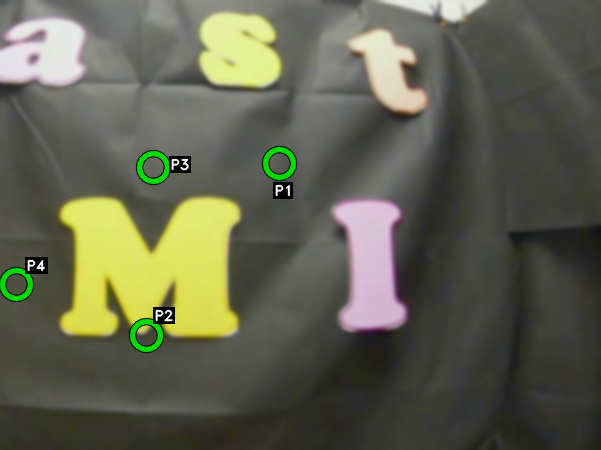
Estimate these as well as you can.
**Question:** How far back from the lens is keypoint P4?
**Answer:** Its depth is about 0.684 meters.

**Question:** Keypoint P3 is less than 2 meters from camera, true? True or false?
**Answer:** true

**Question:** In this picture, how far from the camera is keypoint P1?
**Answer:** The depth is 0.899 meters.

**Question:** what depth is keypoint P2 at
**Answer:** 0.749 meters from the camera.

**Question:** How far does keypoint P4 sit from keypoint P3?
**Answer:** Roughly 0.375 meters.

